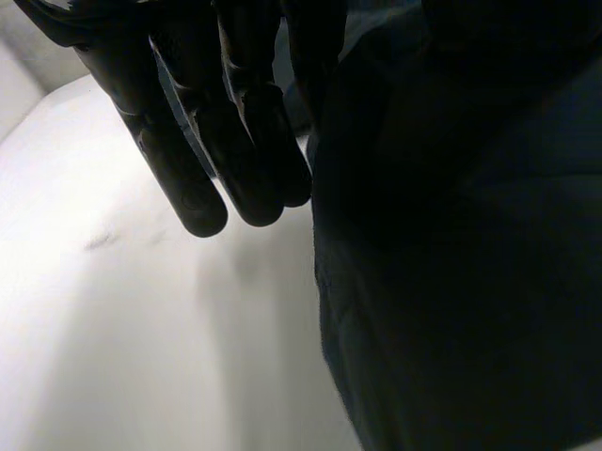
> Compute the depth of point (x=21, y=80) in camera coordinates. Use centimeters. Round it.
Its depth is about 65 cm.
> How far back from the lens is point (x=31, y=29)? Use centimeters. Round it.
The depth is 64 cm.
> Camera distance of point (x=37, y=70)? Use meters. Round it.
Estimated at 0.67 m.
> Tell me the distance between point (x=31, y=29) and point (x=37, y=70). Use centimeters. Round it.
It comes to 7 cm.
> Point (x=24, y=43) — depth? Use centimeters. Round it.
It's roughly 65 cm from the lens.
